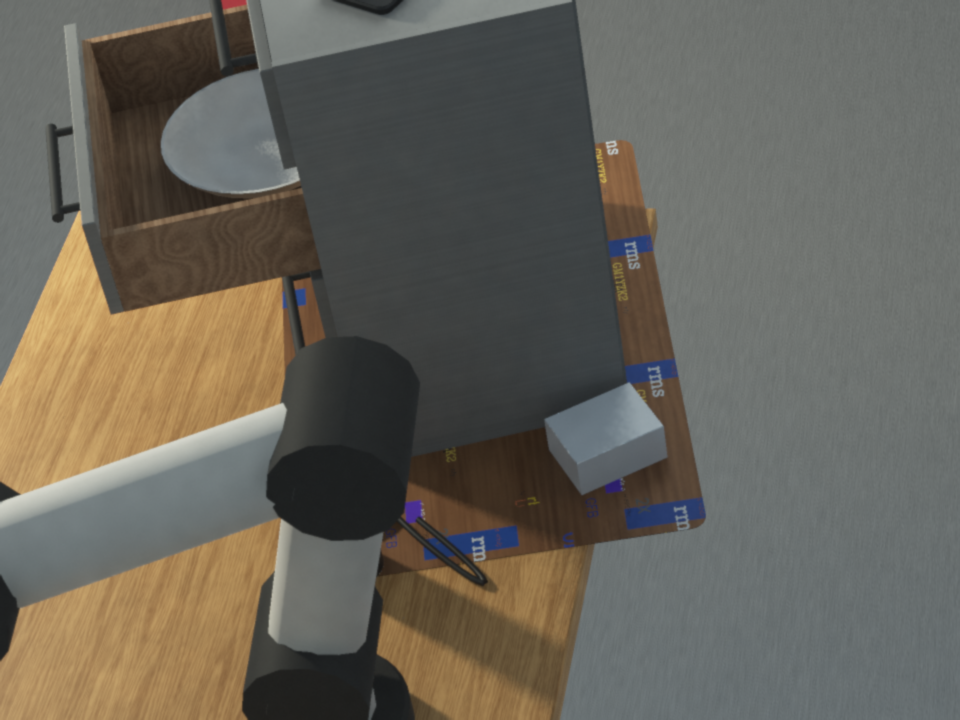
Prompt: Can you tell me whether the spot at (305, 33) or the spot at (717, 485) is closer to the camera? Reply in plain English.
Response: Of the two, the spot at (305, 33) and the spot at (717, 485), the one nearest the camera is the spot at (305, 33).

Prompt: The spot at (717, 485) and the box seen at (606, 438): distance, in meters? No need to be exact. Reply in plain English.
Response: A string stretched from the spot at (717, 485) to the box seen at (606, 438) would measure 1.2 m.

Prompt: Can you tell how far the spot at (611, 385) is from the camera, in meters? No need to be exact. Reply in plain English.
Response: In this image, the depth of the spot at (611, 385) is roughly 2.3 m.

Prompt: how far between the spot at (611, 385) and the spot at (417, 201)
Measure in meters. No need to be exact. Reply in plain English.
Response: The direct distance between the spot at (611, 385) and the spot at (417, 201) works out to 0.3 m.

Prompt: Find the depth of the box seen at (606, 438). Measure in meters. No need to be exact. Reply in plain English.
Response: Looking through the camera, the box seen at (606, 438) is about 2.3 m away.

